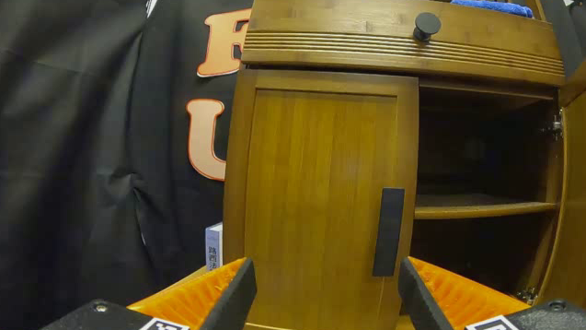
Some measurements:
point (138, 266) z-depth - 1.01 m
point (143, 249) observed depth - 1.04 m
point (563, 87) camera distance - 0.31 m
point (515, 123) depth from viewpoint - 0.49 m
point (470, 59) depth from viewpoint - 0.35 m
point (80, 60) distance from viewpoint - 0.80 m
